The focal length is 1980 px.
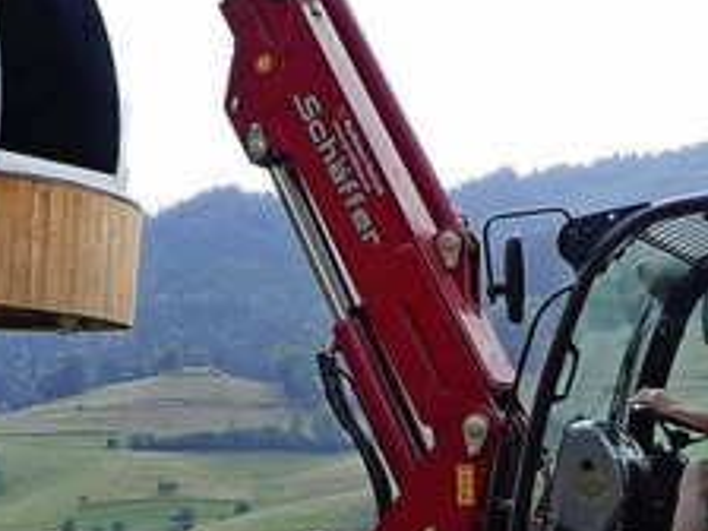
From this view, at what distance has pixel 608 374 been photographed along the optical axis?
7814 millimetres

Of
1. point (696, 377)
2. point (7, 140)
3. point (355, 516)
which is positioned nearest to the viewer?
point (696, 377)

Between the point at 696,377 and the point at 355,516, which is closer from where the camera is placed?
the point at 696,377

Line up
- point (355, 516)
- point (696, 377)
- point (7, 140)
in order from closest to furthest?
point (696, 377)
point (7, 140)
point (355, 516)

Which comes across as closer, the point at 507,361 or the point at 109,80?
the point at 507,361

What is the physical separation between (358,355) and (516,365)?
0.80m

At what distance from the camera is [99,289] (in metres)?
11.2

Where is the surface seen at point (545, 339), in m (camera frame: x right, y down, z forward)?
(0.72, 0.28, 7.64)

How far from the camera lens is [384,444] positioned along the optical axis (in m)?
8.32

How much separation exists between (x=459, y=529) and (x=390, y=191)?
1.49 m

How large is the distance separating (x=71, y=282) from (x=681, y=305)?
402cm

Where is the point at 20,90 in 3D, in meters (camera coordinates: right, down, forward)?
(-1.83, -0.97, 10.84)

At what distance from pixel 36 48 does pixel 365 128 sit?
308cm

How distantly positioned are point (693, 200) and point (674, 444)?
1.05 meters

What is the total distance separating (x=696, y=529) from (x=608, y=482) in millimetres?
506

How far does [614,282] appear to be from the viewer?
7.70 metres

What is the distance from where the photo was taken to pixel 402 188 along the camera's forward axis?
8.55 meters

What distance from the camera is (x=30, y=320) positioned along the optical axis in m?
11.4

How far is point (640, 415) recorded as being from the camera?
7926mm

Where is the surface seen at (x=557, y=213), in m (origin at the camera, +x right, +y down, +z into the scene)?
(0.79, -0.20, 7.93)

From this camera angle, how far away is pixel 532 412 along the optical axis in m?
7.48

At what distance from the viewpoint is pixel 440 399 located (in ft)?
26.7
